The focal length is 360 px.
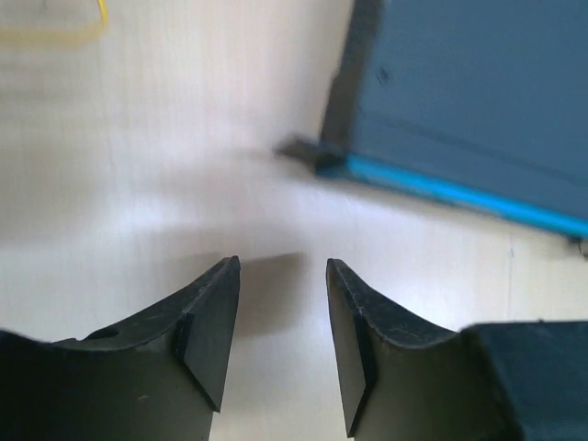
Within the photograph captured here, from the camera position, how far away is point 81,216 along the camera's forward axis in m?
0.14

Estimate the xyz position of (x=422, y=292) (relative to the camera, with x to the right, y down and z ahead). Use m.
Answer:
(0.063, 0.034, 0.180)

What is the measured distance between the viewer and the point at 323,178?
164mm

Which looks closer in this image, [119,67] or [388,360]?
[388,360]

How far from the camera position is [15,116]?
0.13 metres

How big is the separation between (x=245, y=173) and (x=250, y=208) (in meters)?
0.01

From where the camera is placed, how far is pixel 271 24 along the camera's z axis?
153mm

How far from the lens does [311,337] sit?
0.552 feet

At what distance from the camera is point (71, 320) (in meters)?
0.14

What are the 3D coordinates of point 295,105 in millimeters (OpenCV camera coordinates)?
(-1, -53, 158)

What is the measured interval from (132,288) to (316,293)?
80 mm

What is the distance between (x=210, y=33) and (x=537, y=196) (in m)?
0.15

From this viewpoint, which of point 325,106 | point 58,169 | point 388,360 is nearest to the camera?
point 388,360

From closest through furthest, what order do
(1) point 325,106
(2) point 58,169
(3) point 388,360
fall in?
(3) point 388,360
(2) point 58,169
(1) point 325,106

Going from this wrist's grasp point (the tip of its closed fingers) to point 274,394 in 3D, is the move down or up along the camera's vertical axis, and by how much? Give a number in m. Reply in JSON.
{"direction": "down", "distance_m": 0.062}

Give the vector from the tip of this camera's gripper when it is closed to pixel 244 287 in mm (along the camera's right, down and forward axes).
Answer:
(-17, 11, 10)

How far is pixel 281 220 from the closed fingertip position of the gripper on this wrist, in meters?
0.02

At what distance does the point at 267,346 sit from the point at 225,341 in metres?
0.04

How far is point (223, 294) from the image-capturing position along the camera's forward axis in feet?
0.41

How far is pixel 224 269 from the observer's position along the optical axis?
12.8cm

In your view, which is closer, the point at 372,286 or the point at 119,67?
the point at 119,67

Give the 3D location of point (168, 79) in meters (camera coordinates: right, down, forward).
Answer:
(-0.052, -0.060, 0.145)

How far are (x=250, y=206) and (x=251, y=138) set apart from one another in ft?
0.10

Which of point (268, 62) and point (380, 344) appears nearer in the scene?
point (380, 344)

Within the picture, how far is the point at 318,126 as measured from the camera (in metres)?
0.16

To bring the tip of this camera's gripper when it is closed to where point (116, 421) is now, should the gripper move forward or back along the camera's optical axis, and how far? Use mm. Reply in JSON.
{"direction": "back", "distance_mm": 92}
